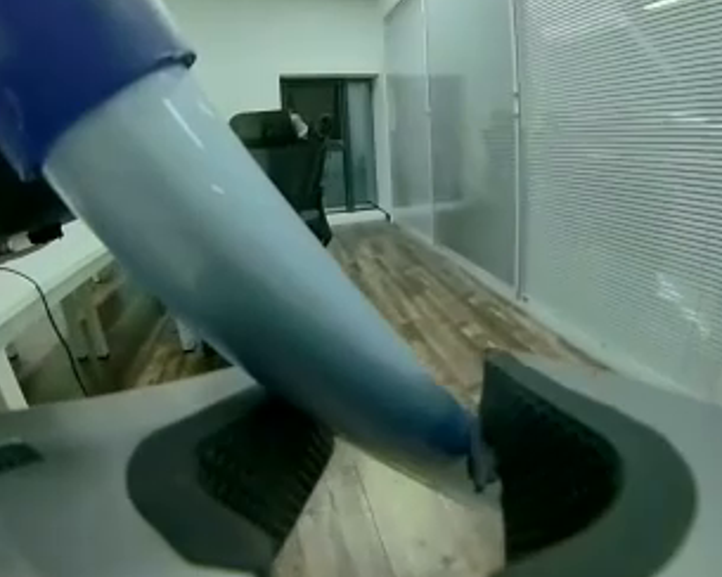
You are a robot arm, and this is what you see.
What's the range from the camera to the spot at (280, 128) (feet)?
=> 5.4 ft
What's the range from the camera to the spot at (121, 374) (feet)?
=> 5.7 ft
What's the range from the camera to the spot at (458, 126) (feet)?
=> 7.6 ft
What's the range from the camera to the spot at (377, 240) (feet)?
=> 12.0 ft
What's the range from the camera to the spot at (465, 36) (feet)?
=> 6.2 ft
